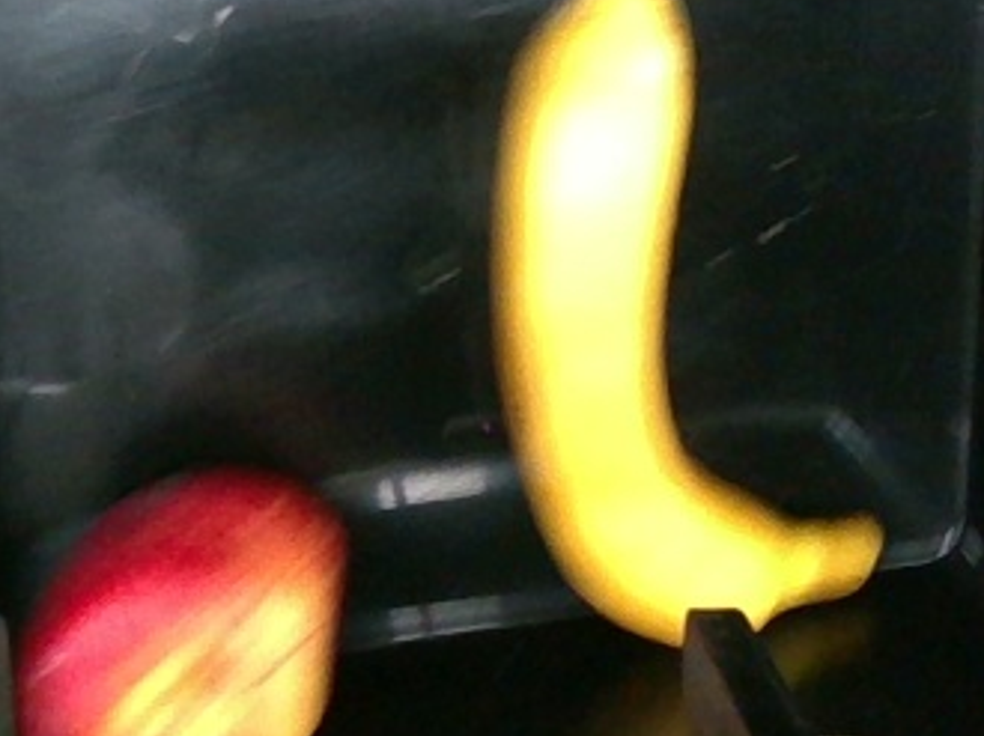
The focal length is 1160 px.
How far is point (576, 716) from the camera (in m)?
0.300
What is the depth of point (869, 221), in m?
0.320
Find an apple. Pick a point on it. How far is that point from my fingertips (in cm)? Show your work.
Where the fingertips would meet: pixel (354, 640), depth ≈ 16.4 cm
Apple: pixel (174, 654), depth ≈ 25.8 cm
Forward = object depth - fingertip depth = 25.8 - 16.4 = 9.4 cm
Right of the fingertips ≈ -4.6 cm
Down from the fingertips ≈ 3.9 cm
Total distance = √(forward² + right² + down²) = √(9.4² + (-4.6)² + 3.9²) = 11.2 cm
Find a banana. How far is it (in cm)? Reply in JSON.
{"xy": [651, 534], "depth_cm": 29.9}
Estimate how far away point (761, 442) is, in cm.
33.5
